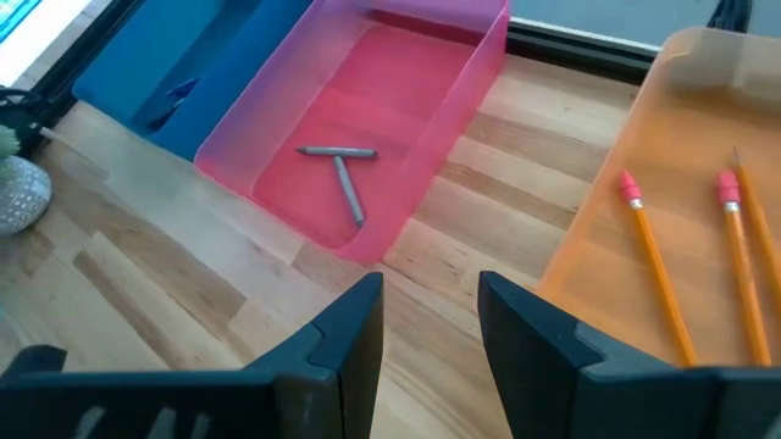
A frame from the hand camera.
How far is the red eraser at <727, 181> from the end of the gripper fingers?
about 27.5 cm
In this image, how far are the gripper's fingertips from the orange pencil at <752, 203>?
about 27.8 cm
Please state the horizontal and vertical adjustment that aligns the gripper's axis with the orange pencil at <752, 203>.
right 22.8 cm, then down 2.6 cm
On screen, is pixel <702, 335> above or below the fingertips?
below
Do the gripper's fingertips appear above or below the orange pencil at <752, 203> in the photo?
below
